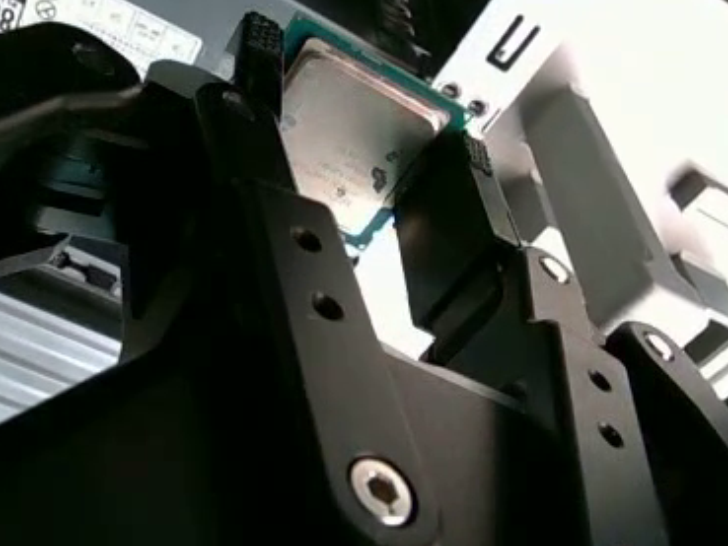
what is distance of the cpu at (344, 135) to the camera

0.150 metres

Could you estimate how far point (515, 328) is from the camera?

0.118 metres

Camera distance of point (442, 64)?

0.163 metres

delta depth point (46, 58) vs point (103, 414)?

0.031 metres

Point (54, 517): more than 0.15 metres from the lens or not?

no

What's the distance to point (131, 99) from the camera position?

0.105 metres

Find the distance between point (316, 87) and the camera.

0.143 metres

